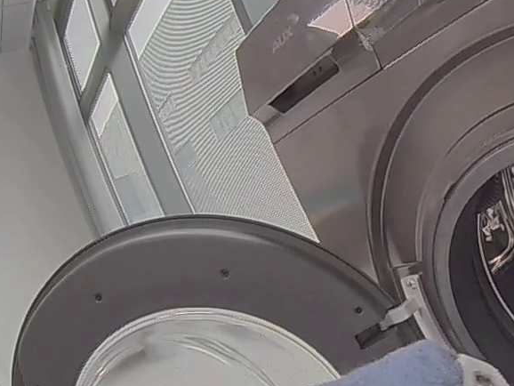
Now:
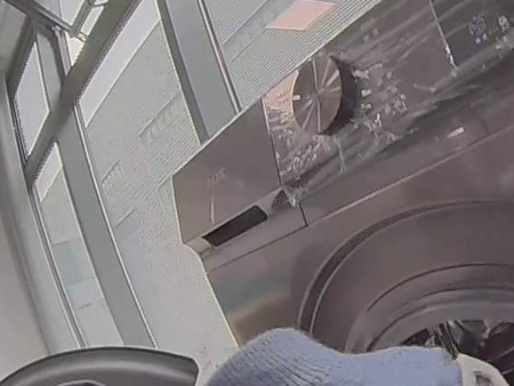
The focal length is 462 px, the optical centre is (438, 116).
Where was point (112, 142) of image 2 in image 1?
[166, 70]
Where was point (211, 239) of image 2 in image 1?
[278, 105]
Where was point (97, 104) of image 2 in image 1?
[148, 34]
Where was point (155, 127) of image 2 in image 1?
[209, 52]
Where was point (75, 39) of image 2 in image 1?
out of view
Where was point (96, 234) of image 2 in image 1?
[153, 158]
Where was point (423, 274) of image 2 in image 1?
[506, 108]
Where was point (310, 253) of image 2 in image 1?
[384, 100]
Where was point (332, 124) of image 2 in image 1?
out of view
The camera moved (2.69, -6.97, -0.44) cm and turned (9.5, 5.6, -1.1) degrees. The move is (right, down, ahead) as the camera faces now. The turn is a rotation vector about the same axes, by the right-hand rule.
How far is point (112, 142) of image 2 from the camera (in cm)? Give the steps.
Same point in image 1: (166, 70)
Lens distortion: too large to triangulate
Estimated depth ~ 208.9 cm
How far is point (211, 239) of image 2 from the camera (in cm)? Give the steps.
Same point in image 1: (278, 105)
Lens distortion: too large to triangulate
Estimated depth ~ 45.4 cm
